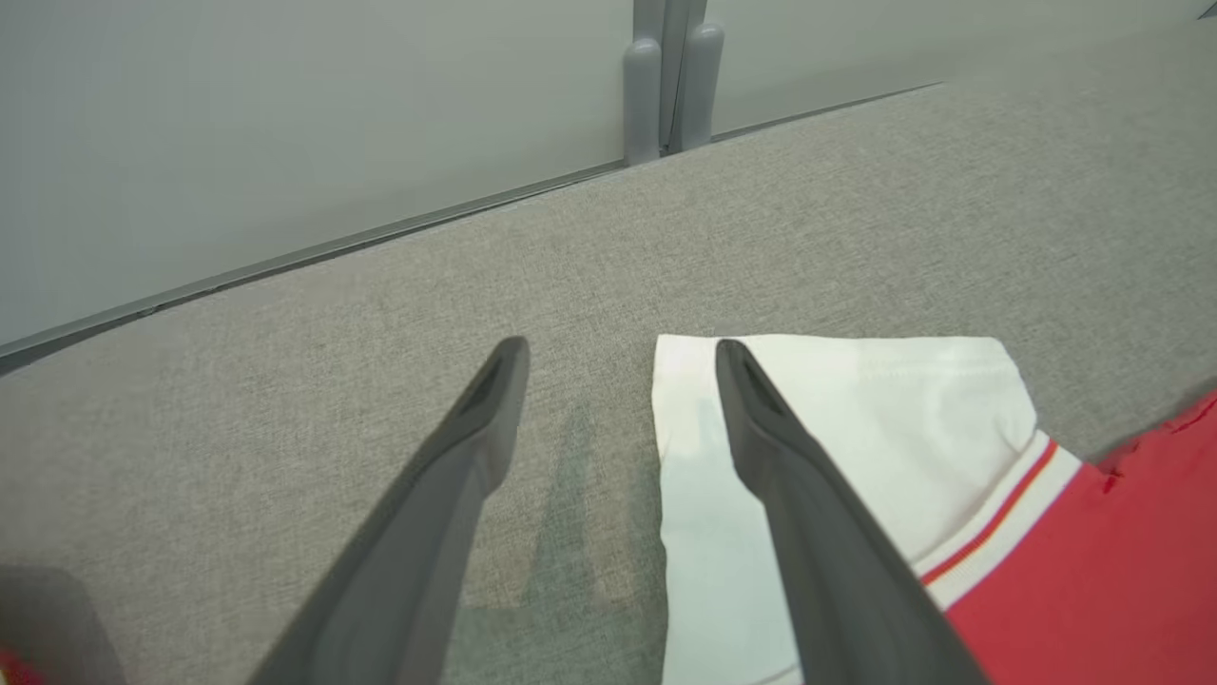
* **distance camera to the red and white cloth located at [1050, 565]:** 145 millimetres.
